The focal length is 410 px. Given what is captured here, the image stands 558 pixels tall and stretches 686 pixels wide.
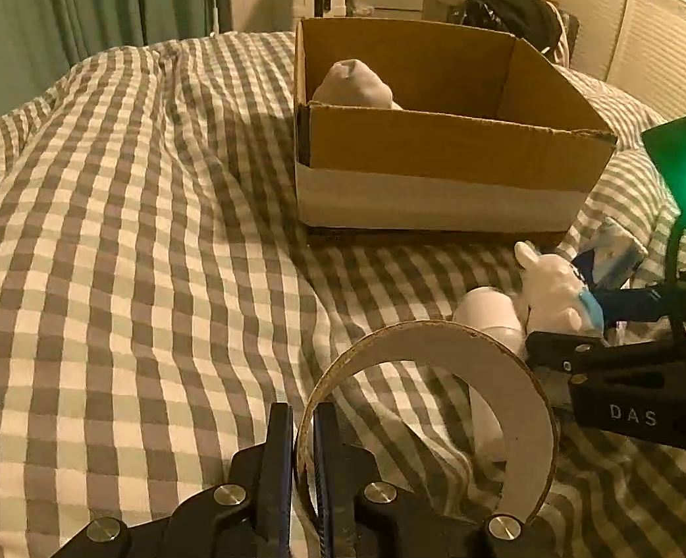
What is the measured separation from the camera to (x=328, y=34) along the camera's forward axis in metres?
0.319

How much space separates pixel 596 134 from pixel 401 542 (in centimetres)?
25.8

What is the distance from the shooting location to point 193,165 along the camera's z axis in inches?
10.94

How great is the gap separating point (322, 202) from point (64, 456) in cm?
20.0

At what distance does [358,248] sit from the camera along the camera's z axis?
28.2 centimetres

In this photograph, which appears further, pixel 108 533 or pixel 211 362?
pixel 211 362

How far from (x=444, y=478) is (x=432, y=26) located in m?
0.360

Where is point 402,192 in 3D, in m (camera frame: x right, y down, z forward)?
(0.037, -0.053, 0.244)

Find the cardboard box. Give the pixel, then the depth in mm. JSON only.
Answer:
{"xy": [446, 159], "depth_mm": 224}

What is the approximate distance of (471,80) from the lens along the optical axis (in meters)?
0.361

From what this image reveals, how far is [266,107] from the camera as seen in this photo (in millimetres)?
369

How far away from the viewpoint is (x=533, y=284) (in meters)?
0.215

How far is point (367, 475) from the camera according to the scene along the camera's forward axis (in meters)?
0.084

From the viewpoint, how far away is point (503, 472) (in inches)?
6.88

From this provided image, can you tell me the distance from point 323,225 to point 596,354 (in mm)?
183

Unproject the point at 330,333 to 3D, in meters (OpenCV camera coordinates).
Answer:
(-0.006, 0.029, 0.215)

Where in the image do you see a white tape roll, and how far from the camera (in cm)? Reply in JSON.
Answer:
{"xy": [505, 383], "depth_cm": 13.2}

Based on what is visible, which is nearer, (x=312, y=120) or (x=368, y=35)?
(x=312, y=120)

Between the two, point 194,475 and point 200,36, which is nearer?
point 194,475
